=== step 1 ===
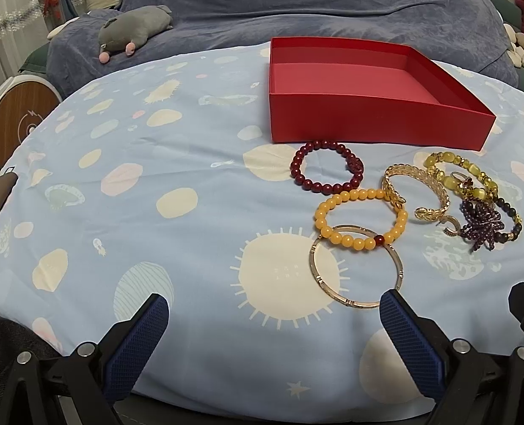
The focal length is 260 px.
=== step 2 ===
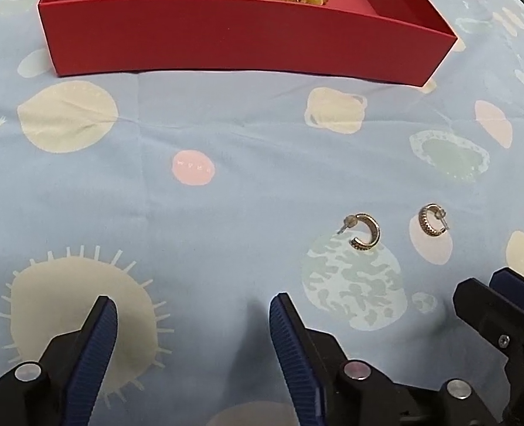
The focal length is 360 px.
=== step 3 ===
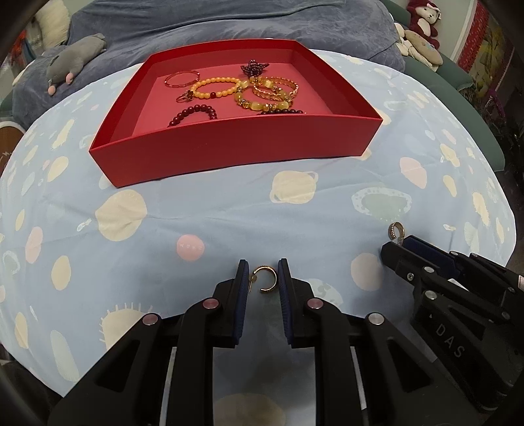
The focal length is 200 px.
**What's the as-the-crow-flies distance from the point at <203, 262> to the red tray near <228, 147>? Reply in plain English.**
I'd say 0.084 meters.

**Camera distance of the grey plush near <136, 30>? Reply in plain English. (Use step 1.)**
Around 0.806 meters.

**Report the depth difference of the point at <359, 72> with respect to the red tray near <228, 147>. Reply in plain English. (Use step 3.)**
My estimate is 0.170 meters.

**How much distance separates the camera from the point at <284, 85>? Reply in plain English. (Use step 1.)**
The point at <284, 85> sits about 0.317 meters away.

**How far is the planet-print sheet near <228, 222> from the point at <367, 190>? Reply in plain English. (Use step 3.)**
I'd say 0.122 meters.

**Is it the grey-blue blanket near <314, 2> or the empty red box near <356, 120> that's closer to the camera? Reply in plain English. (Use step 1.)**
The empty red box, by the look of it.

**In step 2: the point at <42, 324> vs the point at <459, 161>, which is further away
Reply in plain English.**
The point at <459, 161> is farther.

